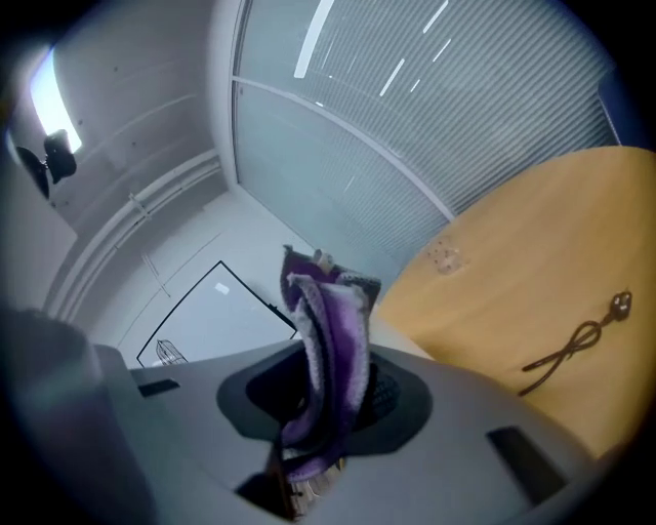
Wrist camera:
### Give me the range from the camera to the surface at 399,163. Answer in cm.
59 centimeters.

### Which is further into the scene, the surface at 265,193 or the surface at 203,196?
The surface at 203,196.

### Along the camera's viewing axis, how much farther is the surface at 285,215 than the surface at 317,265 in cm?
136 centimeters.

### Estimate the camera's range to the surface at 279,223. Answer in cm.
160 centimeters.

